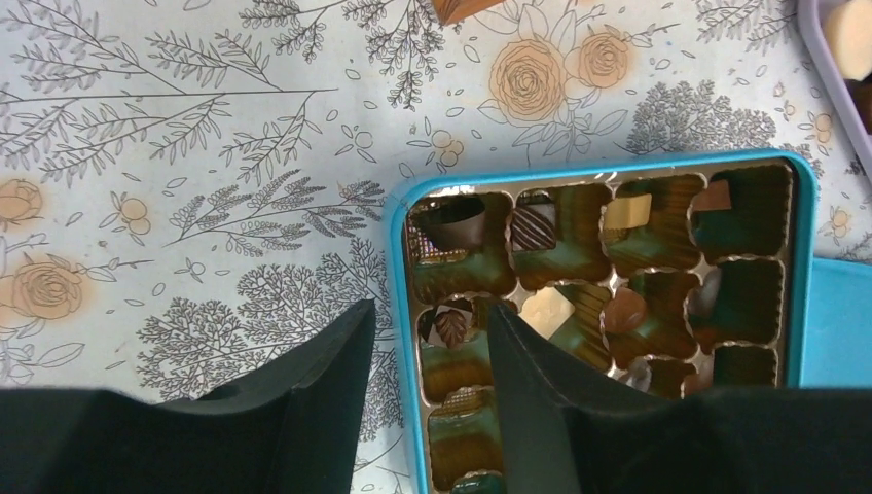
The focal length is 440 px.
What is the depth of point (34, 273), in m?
0.190
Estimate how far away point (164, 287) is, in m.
0.201
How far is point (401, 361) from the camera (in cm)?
18.9
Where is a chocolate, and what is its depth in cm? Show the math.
Location: (534, 232)
Opposite edges: (533, 204), (533, 250)
Apparent size = 250 - 204 = 46 px
True size: about 2.2 cm
Distance from the camera = focal length * true size / apparent size = 440 * 2.2 / 46 = 21.0 cm
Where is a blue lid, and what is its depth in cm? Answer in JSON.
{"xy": [837, 345], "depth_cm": 27.4}
